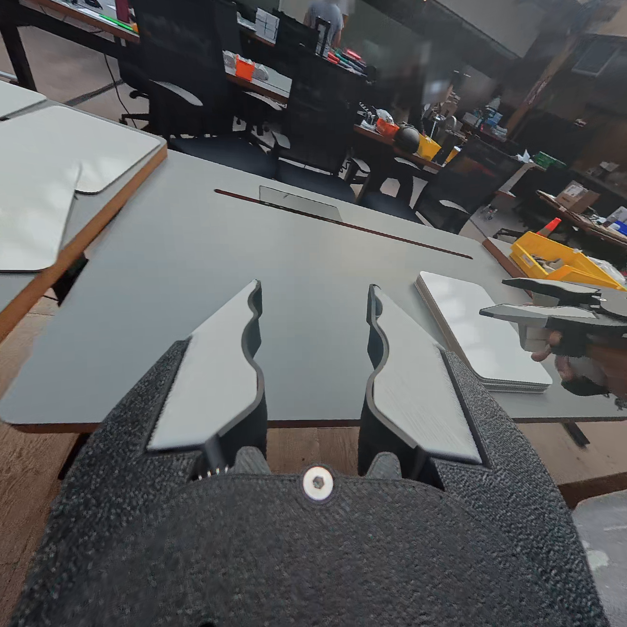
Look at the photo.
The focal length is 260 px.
Is it the spot at <229, 154> or the spot at <599, 208> that's farther from the camera?
a: the spot at <599, 208> b: the spot at <229, 154>
Answer: a
From the camera's point of view, which is nearer: the spot at <35, 71> or the spot at <120, 133>?
a: the spot at <120, 133> b: the spot at <35, 71>
Answer: a
Need depth of the spot at <261, 122> from the camera.
a: 158 cm b: 946 cm c: 287 cm d: 521 cm
Answer: a
The spot at <35, 71> to the spot at <261, 122>, how far?
a: 255 cm b: 541 cm c: 57 cm d: 120 cm
Answer: a
